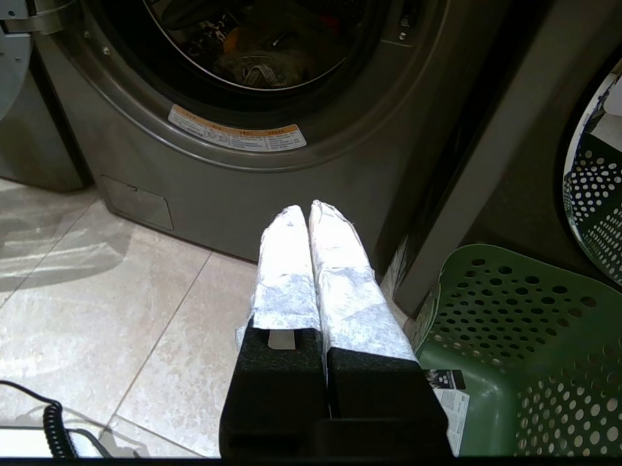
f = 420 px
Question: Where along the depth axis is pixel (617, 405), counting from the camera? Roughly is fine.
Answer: about 22 inches

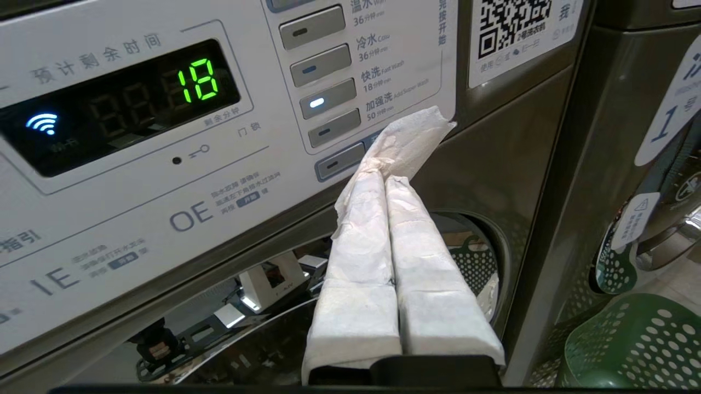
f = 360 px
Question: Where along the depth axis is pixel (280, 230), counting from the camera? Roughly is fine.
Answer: about 7 inches

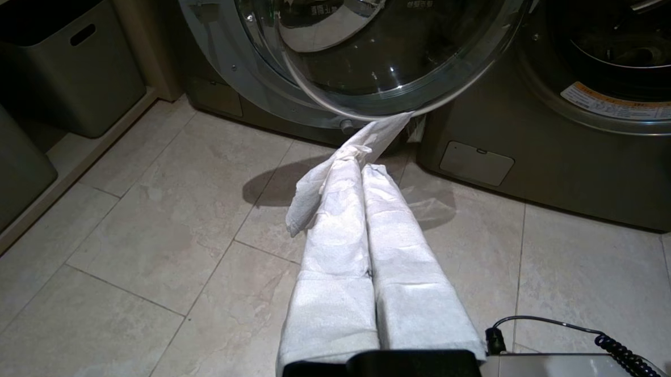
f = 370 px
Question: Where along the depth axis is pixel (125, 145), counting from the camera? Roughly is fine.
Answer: about 44 inches

